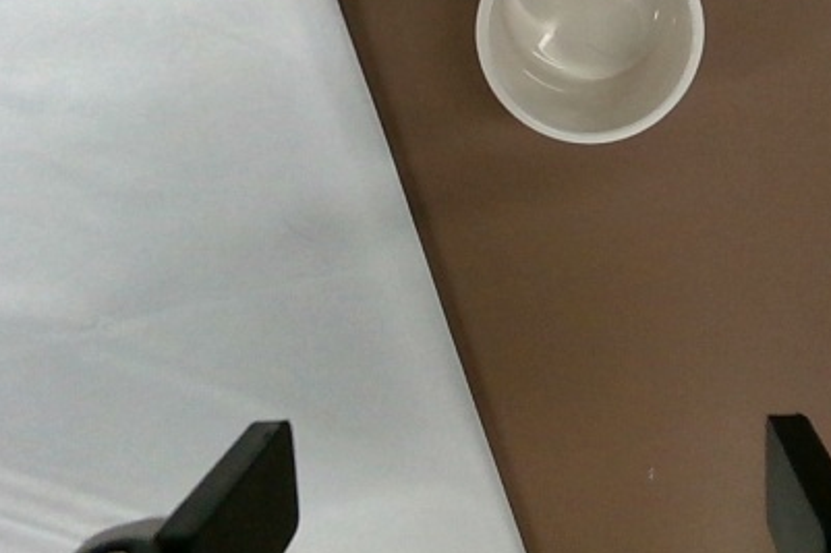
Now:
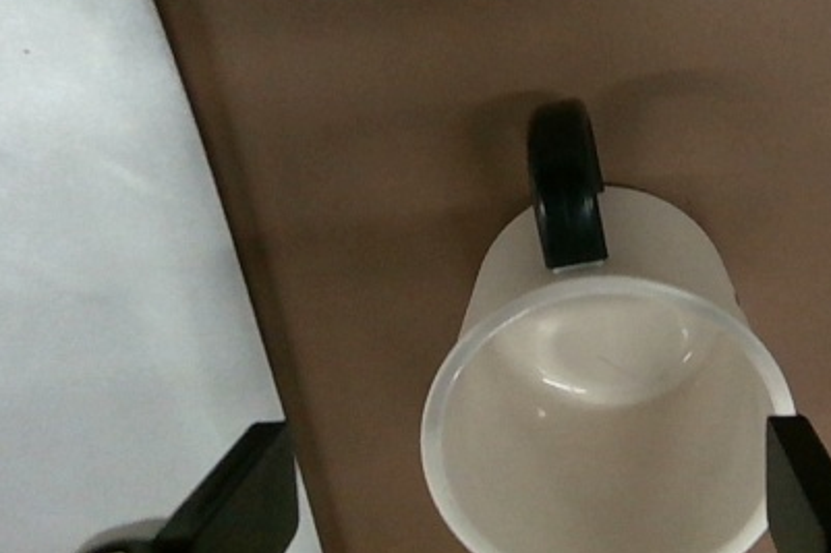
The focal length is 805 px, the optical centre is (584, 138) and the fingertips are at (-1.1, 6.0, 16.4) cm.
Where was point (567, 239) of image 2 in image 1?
out of view
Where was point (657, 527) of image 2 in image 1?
[621, 107]
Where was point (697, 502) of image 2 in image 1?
[648, 96]
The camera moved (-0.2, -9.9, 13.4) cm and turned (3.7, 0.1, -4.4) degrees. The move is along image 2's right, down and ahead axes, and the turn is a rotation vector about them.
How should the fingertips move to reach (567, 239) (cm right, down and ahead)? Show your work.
Match in image 1: out of view, so can't triangulate
Depth by eye ~ 19.9 cm
Right of the camera = (x - centre x) * depth / focal length = (567 - 584) * 19.9 / 805 = -0.4 cm
Down from the camera = (y - centre y) * depth / focal length = (239 - 138) * 19.9 / 805 = 2.5 cm
From the fingertips = (right, down, depth) - fingertips = (-0.4, 2.5, 19.9) - (-1.1, 6.0, 16.4) = (0.7, -3.5, 3.5) cm
If I closed now, would that point be between the fingertips? no
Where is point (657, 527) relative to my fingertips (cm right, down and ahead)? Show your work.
Match in image 1: (621, 107)
Lens distortion: small
Without the rotation = (621, 107) rotated by (-3.7, -0.1, 4.4) degrees = (620, 162)
Shift in y = 162 - 527 = -365 px
Pixels from centre = 162 - 138 = 24 px
Depth = (focal length * move down - pixels from centre * move ahead) / shift = (805 * (-9.9) - 24 * 13.4) / (-365) = (-7969.5 - 321.6) / (-365) = -8291.1 / (-365) = 22.7 cm
Right of the camera = (x - centre x) * depth / focal length = (657 - 584) * 22.7 / 805 = 2.1 cm
Down from the camera = (y - centre y) * depth / focal length = (527 - 138) * 22.7 / 805 = 11.0 cm
From the fingertips = (right, down, depth) - fingertips = (2.1, 11.0, 22.7) - (-1.1, 6.0, 16.4) = (3.2, 5.0, 6.3) cm
If I closed now, would that point be between the fingertips? no
